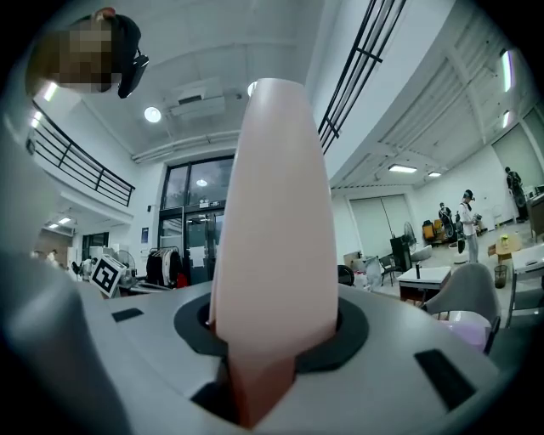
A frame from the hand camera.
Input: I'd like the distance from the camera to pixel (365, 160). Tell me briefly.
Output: Estimated at 230 cm.
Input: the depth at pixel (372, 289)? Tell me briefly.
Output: Roughly 234 cm.
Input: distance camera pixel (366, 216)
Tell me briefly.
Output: The camera is 365 cm from pixel (366, 216).
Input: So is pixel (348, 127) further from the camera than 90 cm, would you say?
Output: Yes.
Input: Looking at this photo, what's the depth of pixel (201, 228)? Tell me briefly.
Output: 340 cm.
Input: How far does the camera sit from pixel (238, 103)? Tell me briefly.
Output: Maybe 322 cm.
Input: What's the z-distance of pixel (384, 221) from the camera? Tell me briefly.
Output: Approximately 365 cm.
